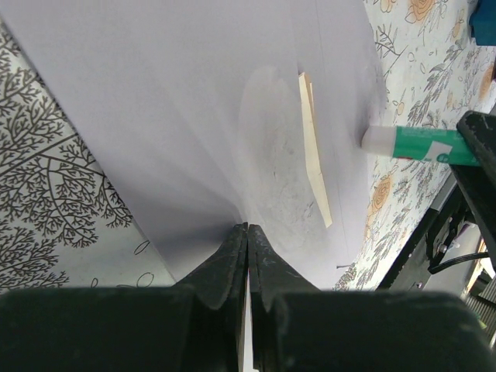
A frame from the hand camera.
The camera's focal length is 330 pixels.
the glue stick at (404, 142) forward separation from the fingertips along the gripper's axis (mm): 62
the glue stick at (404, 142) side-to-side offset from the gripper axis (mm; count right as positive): 90
